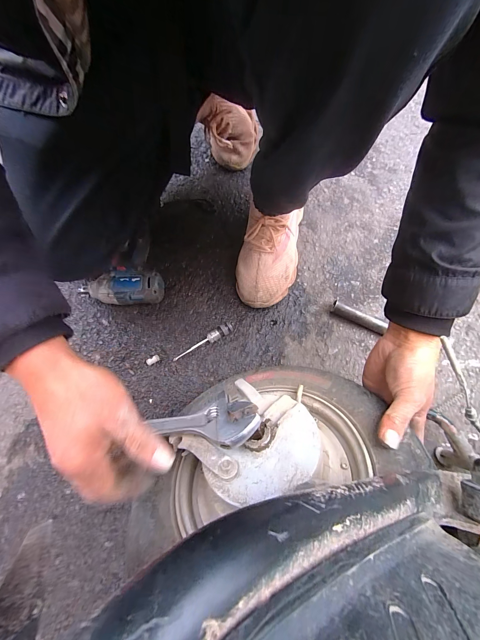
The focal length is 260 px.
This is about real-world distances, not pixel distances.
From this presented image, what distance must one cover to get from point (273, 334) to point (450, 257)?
0.995 feet

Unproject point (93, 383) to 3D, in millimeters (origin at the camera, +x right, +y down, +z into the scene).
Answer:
(-130, 56, 228)

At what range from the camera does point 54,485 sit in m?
0.427

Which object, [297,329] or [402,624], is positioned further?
[297,329]

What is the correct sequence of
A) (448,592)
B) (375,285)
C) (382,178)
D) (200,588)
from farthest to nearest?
1. (382,178)
2. (375,285)
3. (448,592)
4. (200,588)

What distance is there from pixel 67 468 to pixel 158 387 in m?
0.253

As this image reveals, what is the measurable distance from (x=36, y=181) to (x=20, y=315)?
22.0cm

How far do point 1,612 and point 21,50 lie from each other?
31.9 centimetres

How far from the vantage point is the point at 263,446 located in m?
0.264

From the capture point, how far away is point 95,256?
1.244ft

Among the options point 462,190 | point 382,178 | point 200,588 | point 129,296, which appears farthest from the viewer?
point 382,178

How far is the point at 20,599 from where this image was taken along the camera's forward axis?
0.109 meters

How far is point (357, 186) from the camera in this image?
23.83 inches

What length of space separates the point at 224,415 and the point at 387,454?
17.5cm

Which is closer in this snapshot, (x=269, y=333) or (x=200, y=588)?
(x=200, y=588)

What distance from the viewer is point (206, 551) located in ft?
0.304

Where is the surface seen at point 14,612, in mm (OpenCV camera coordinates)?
(-90, 117, 103)

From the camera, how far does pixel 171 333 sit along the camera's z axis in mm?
501

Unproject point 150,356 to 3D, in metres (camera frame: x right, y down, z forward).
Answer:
(-0.169, 0.069, 0.488)

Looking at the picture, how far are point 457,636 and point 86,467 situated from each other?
0.790ft

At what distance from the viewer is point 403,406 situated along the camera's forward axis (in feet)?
0.921

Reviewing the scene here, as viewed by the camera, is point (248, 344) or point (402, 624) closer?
point (402, 624)

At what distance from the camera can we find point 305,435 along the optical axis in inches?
10.71
